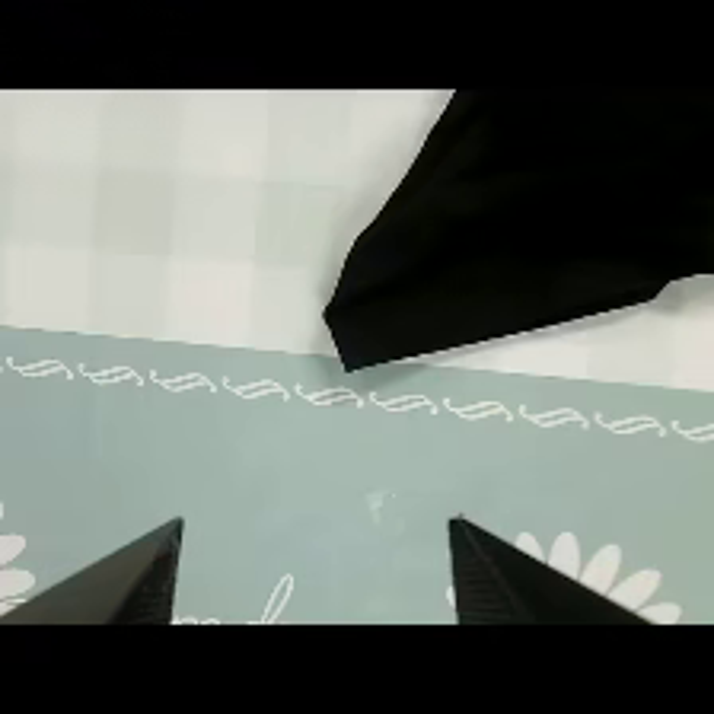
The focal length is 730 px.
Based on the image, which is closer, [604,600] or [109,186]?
[604,600]

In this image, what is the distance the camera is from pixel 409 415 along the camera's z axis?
0.353 metres

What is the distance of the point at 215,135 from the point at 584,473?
0.782 feet

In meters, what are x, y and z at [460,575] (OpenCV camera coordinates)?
(0.038, 0.045, 0.184)

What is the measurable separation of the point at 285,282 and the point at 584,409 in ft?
0.508

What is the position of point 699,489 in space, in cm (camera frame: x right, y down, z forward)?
(18.4, 4.4, 34.7)

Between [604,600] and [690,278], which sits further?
[690,278]

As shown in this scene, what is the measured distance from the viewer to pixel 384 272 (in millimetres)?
335

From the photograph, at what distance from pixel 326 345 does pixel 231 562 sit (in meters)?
0.118

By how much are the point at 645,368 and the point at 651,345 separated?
11 millimetres

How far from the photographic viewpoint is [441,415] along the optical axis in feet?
1.157

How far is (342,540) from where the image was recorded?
14.14 inches

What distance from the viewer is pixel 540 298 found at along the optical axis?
339 mm

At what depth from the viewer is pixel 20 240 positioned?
355 millimetres

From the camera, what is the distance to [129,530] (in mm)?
365

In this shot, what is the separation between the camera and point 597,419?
0.347m

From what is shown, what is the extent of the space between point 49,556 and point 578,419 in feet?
0.882

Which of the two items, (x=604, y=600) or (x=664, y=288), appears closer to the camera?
(x=604, y=600)

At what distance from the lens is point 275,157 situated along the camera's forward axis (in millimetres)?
345

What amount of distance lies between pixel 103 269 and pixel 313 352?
110 mm

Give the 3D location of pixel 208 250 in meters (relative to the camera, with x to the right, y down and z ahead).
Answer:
(-0.049, -0.070, 0.350)
